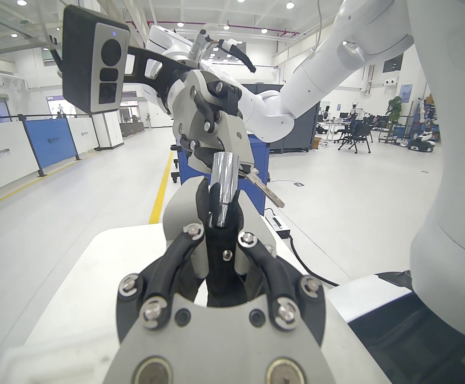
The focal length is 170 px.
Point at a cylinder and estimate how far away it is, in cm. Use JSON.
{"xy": [225, 170], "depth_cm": 11.6}
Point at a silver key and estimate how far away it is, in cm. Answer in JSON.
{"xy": [252, 176], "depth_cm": 13.8}
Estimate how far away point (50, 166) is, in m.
3.88
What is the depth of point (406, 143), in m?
4.75
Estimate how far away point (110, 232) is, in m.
0.59
